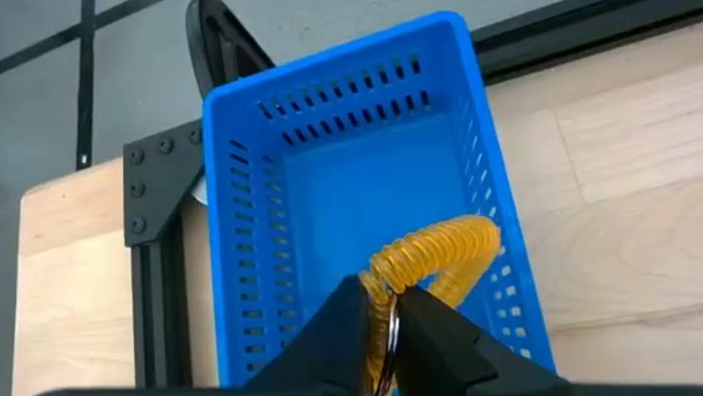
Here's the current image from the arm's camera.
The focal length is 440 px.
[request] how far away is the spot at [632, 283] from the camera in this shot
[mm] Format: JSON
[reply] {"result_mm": 175}
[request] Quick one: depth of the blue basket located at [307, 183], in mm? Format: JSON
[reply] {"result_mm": 222}
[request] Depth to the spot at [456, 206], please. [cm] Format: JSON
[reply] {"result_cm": 20.0}
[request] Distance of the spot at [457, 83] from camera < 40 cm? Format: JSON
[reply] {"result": true}
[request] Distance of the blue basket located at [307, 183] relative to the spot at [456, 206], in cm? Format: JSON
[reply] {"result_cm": 7.4}
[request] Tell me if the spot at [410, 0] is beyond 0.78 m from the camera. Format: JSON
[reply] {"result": true}
